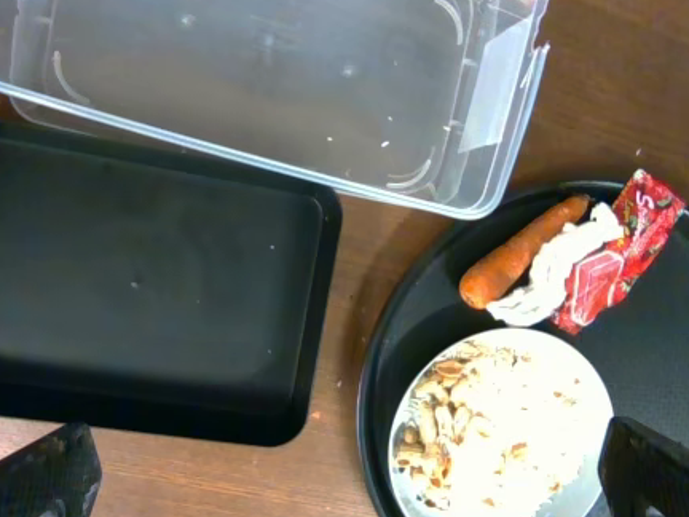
As far as I can tell, the point at (383,112) is fifteen inches from the camera.
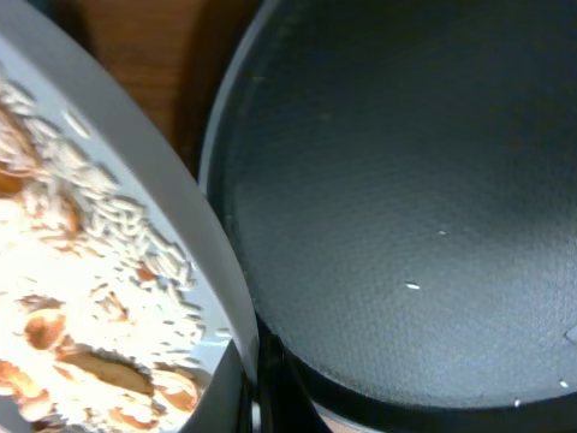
As far as I can tell, the point at (144,54) is eight inches from the camera.
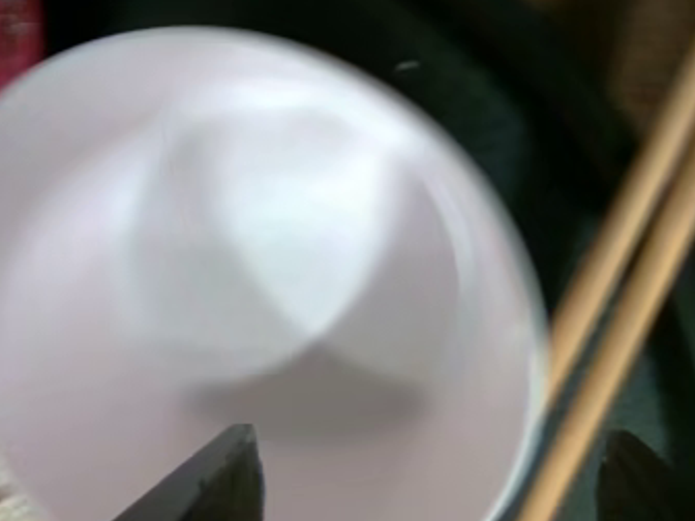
As far as I can tell, the point at (13,497) is eight inches from the camera.
